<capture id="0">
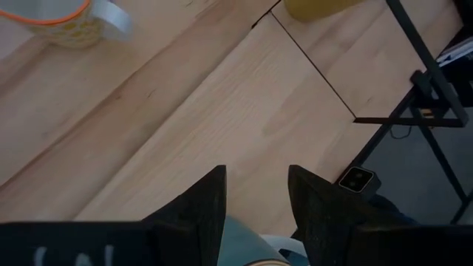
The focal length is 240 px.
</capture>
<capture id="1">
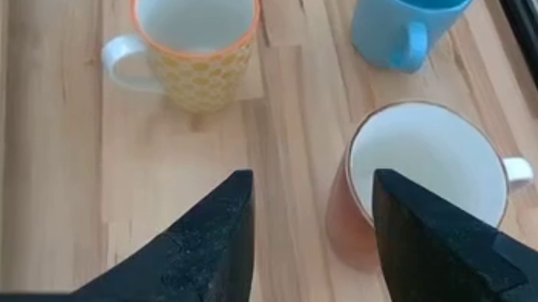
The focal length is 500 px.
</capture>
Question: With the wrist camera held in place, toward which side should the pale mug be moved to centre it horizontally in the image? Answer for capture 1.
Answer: Left.

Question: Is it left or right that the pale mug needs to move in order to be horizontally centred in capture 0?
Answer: Right.

